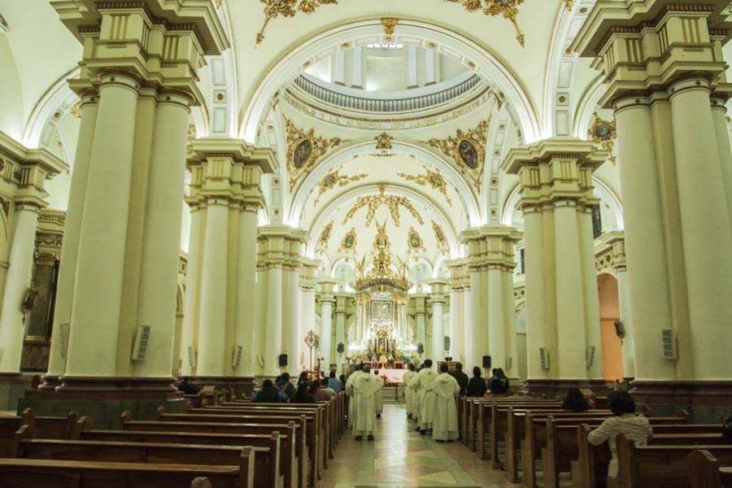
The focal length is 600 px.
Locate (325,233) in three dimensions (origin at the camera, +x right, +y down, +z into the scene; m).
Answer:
(-2.02, -0.51, 30.34)

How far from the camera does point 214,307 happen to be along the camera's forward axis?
11453mm

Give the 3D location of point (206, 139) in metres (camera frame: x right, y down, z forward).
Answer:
(-3.28, -2.16, 12.48)

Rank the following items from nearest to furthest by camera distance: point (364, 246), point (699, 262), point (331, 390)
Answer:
1. point (699, 262)
2. point (331, 390)
3. point (364, 246)

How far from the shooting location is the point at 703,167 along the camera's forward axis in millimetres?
6762

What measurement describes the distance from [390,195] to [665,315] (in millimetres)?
22328

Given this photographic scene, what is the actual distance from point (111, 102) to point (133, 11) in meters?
1.19

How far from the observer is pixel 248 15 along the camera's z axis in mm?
12625

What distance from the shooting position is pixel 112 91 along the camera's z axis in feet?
22.5

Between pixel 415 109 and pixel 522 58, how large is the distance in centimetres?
823

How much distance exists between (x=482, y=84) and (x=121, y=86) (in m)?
13.7

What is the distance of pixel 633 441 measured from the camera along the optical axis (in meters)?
3.62

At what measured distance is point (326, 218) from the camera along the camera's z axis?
88.7ft

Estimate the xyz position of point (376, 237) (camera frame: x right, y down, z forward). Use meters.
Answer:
(0.58, -0.39, 34.28)

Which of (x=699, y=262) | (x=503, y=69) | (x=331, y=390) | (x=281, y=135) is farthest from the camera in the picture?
(x=281, y=135)

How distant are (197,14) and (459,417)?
8248mm

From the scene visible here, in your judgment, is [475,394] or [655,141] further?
[475,394]

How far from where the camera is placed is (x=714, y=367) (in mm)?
6445

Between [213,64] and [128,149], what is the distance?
21.4ft

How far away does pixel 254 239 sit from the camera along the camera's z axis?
12594mm

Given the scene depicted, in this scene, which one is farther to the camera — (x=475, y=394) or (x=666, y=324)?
(x=475, y=394)

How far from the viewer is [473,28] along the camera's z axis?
44.4ft

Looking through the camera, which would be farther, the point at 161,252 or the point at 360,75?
the point at 360,75
